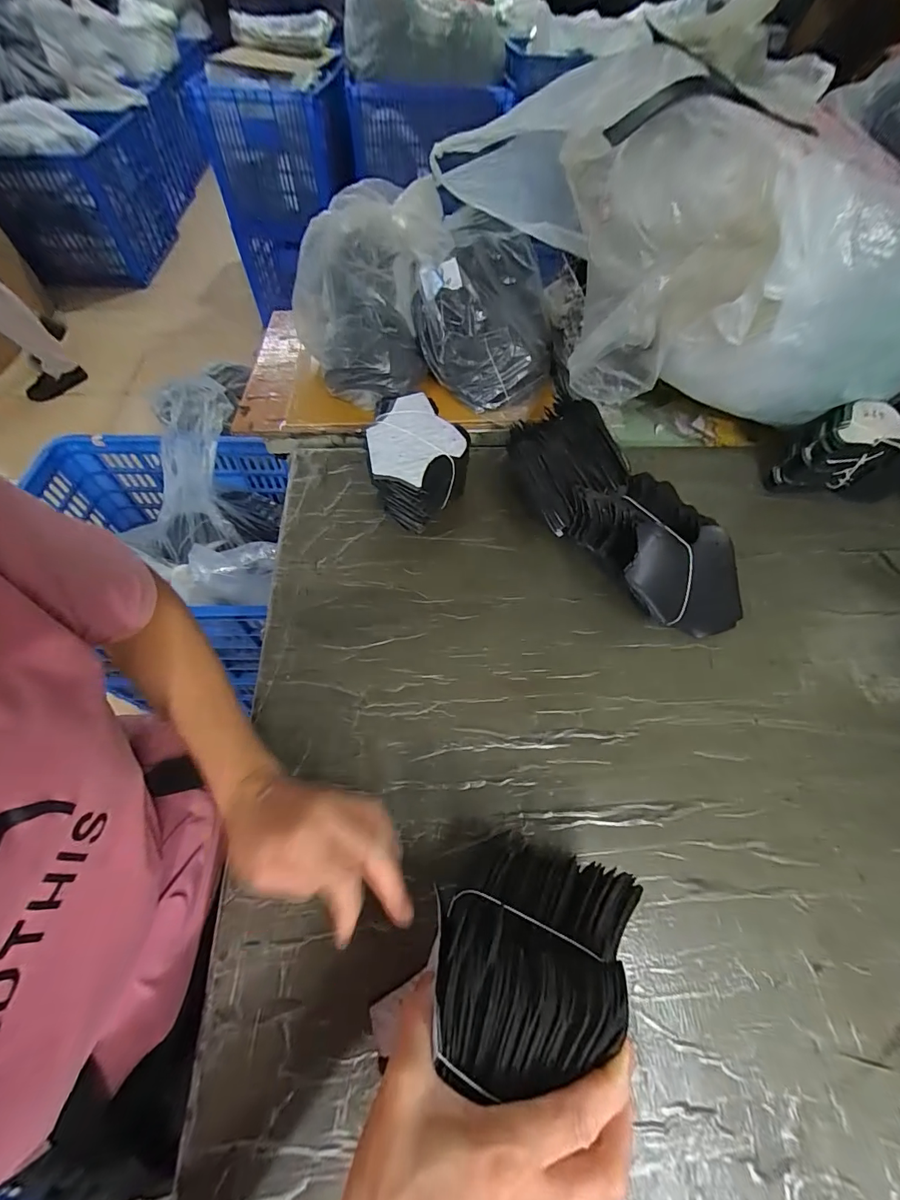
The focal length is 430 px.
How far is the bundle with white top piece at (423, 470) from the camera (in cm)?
49.1
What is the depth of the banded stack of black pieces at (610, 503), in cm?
47.8
